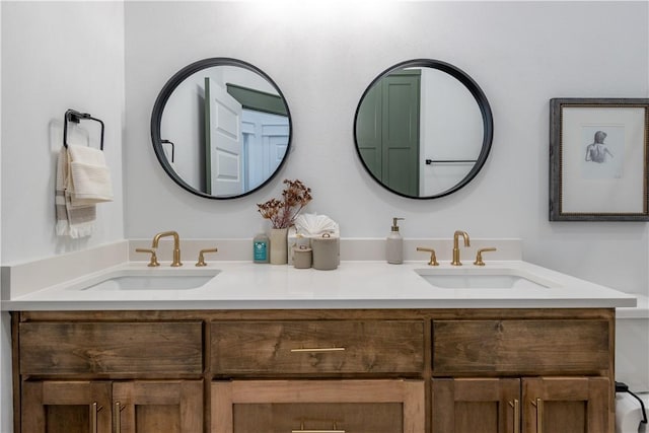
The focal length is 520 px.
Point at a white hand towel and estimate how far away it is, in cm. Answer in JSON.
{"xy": [65, 206], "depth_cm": 175.8}
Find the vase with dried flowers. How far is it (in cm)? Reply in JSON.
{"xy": [284, 216], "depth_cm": 216.5}
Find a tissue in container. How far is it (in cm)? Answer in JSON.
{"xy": [310, 231], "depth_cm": 210.6}
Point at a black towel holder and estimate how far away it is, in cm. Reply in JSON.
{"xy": [76, 120], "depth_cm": 182.9}
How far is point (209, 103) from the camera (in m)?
2.198
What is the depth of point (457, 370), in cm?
157.4
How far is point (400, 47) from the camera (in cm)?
219.4
